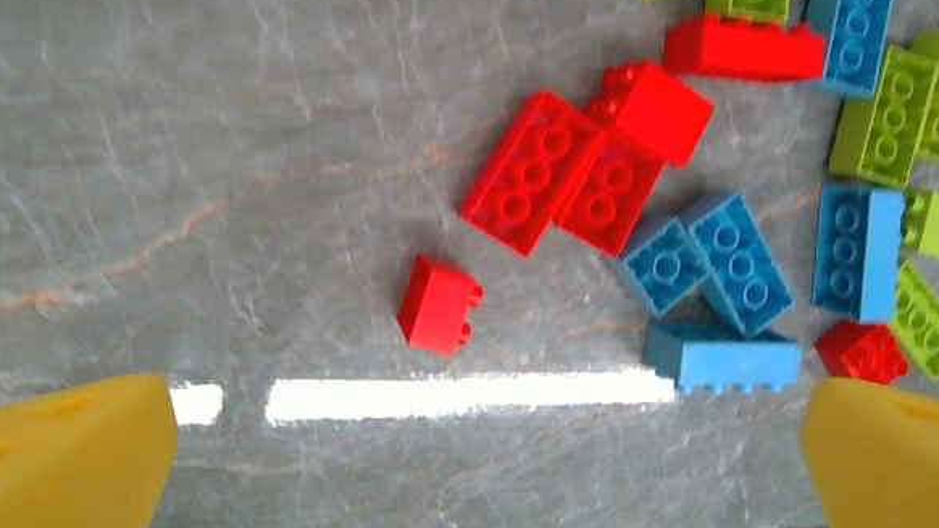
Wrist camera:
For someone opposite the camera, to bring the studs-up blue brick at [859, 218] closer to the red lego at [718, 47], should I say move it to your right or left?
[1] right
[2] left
1
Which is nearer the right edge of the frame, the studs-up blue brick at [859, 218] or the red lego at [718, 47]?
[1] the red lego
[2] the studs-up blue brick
2
